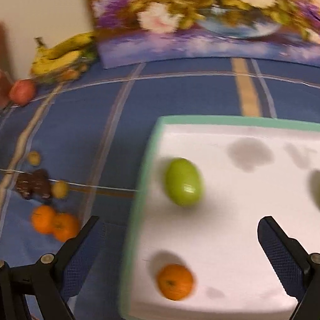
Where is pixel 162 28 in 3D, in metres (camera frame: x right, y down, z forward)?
(-0.001, -0.270, 0.333)

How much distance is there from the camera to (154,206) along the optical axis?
0.21 meters

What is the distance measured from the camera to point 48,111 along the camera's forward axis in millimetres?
379

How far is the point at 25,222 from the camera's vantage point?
241 mm

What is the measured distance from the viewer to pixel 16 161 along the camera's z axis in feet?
1.06

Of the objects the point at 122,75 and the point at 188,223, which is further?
the point at 122,75

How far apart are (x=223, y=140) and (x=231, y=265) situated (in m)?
0.15

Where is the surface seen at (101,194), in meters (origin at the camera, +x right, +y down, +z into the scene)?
(-0.075, 0.043, 0.239)

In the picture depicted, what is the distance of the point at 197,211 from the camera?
197 millimetres

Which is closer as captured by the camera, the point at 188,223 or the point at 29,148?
the point at 188,223

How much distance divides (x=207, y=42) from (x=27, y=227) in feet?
1.52

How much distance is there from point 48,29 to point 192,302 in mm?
691

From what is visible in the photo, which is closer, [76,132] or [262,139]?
[262,139]

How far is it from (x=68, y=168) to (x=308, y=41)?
51.9cm

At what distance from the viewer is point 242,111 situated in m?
0.25

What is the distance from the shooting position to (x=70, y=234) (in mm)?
198

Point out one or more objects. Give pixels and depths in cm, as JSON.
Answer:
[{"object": "green fruit", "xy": [183, 182], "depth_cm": 18.2}, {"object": "tray", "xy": [244, 210], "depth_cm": 18.5}]

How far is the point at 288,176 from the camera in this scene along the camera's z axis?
19.1 centimetres
